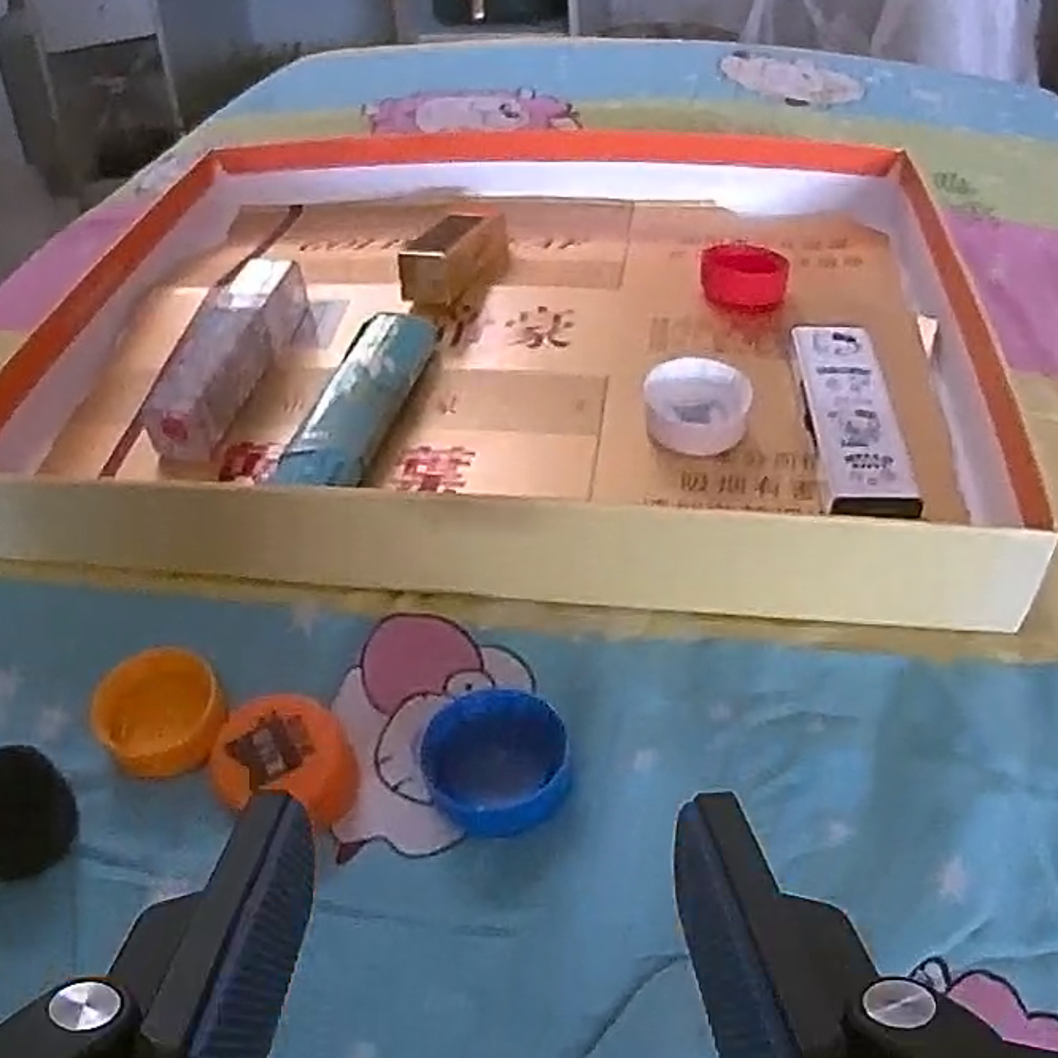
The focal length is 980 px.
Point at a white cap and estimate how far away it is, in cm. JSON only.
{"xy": [695, 401], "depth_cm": 26.6}
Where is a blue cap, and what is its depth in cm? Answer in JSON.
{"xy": [498, 756], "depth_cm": 19.8}
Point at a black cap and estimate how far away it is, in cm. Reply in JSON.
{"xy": [11, 812], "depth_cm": 19.1}
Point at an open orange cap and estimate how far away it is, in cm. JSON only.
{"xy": [158, 709], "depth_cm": 21.4}
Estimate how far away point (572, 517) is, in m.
0.213
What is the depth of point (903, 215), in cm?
34.1
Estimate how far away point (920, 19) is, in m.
1.213
